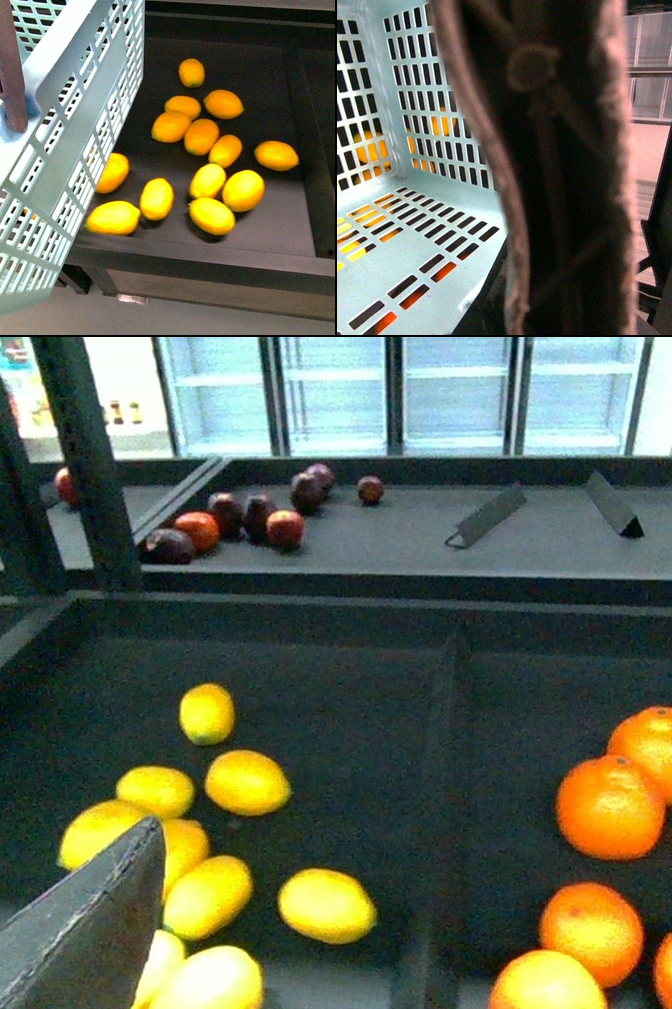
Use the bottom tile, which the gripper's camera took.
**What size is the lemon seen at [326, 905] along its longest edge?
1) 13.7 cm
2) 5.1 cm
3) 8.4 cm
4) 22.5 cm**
3)

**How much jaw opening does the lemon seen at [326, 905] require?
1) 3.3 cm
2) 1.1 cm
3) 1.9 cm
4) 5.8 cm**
4)

